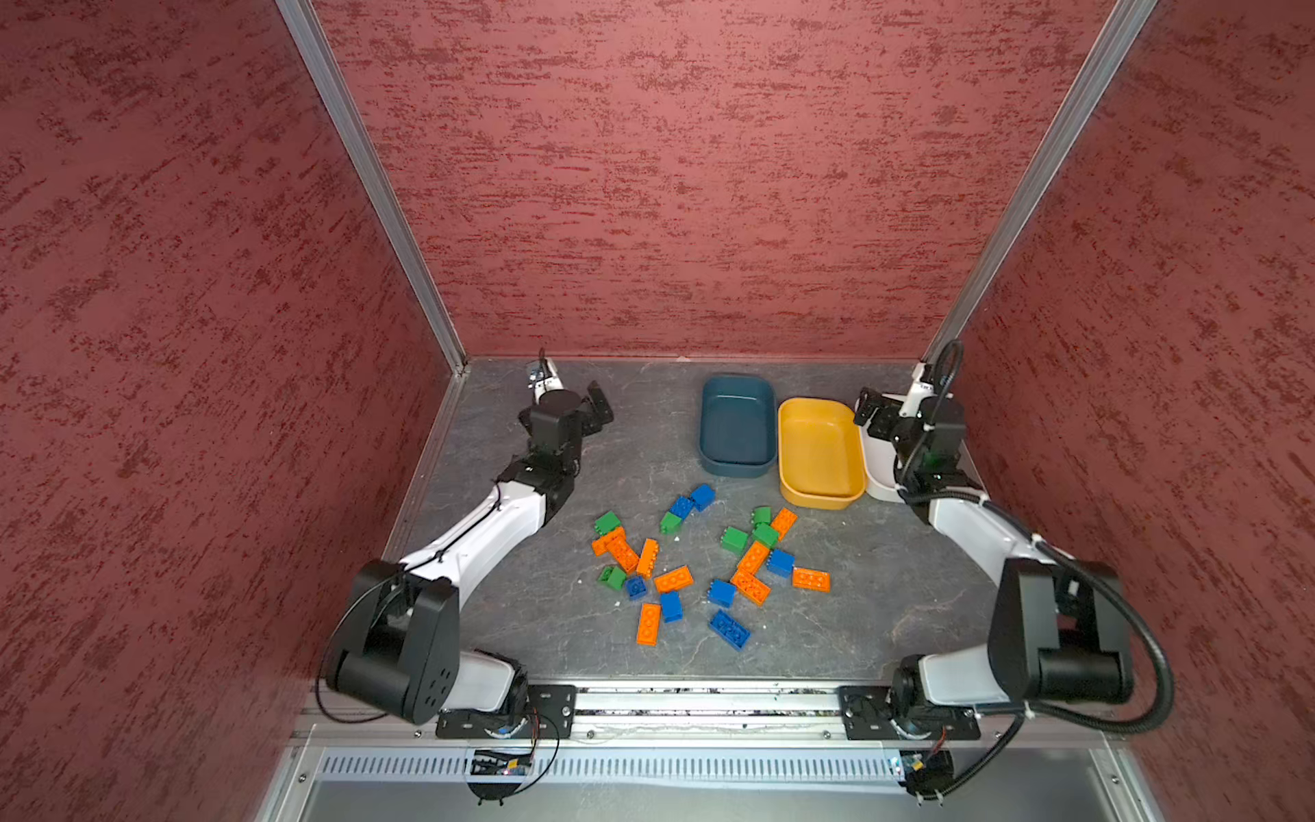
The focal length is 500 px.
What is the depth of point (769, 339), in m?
1.217
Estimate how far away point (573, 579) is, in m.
0.896
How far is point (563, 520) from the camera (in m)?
0.970
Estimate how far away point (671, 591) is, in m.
0.872
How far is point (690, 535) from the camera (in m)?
0.950
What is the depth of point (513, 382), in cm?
120.8
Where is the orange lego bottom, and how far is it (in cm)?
(648, 619), 84.3 cm
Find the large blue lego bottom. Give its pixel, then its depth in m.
(722, 623), 0.846 m
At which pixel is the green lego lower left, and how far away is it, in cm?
(614, 575), 87.0 cm
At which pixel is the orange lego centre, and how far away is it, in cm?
(667, 583), 88.3 cm
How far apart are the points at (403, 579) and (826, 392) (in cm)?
96.7
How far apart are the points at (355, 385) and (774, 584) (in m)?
0.828
